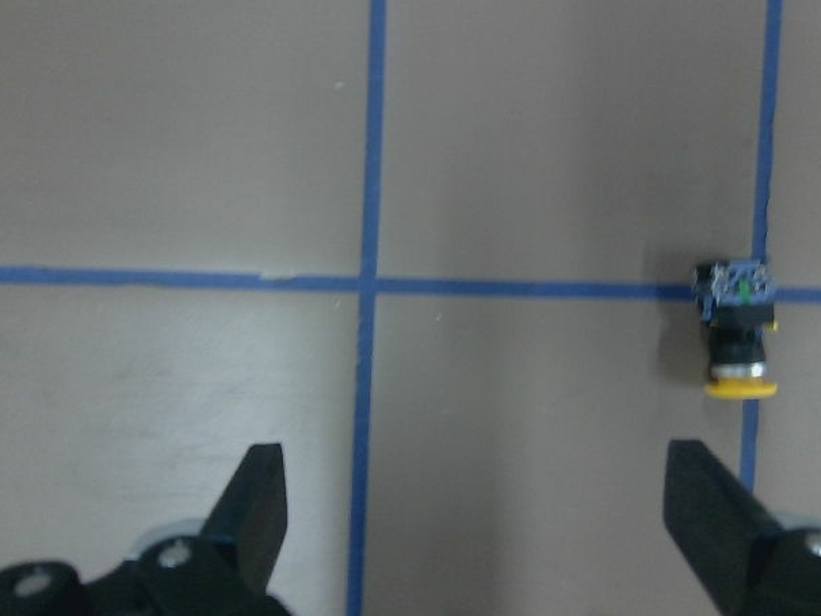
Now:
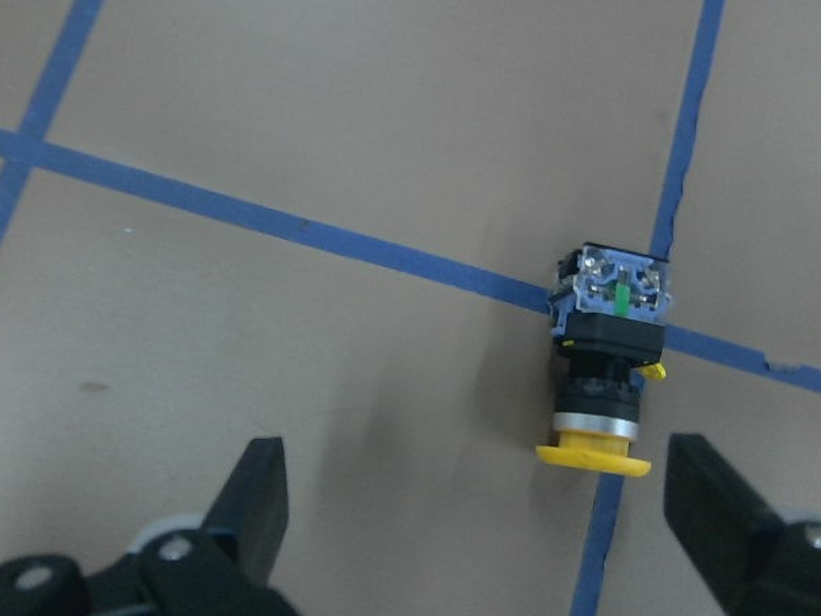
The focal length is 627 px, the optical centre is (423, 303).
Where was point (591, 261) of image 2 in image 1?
[721, 271]
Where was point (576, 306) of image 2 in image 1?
[716, 304]
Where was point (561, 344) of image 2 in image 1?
[709, 325]
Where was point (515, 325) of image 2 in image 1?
[675, 314]
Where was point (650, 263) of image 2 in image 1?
[759, 263]
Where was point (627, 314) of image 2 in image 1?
[749, 302]
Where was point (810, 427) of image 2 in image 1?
out of view
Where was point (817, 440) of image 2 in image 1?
out of view
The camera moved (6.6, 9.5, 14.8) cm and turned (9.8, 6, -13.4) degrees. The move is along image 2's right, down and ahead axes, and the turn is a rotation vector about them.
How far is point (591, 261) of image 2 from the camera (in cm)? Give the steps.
In image 1: (721, 271)
Lens distortion: small
Without the rotation = (721, 271) rotated by (-9.8, -6, 13.4) degrees = (635, 438)
Disparity in y = 438 − 261 = 177 px
Pixels from centre = 438 − 303 = 135 px
Depth = (focal length × move down − pixels from centre × move ahead) / disparity = (627 × 9.5 − 135 × 14.8) / 177 = (5956.5 − 1998) / 177 = 3958.5 / 177 = 22.4 cm
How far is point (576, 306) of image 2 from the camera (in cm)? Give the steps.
In image 1: (716, 304)
Lens distortion: small
Without the rotation = (716, 304) rotated by (-9.8, -6, 13.4) degrees = (625, 469)
Disparity in y = 469 − 306 = 163 px
Pixels from centre = 469 − 303 = 166 px
Depth = (focal length × move down − pixels from centre × move ahead) / disparity = (627 × 9.5 − 166 × 14.8) / 163 = (5956.5 − 2456.8) / 163 = 3499.7 / 163 = 21.5 cm
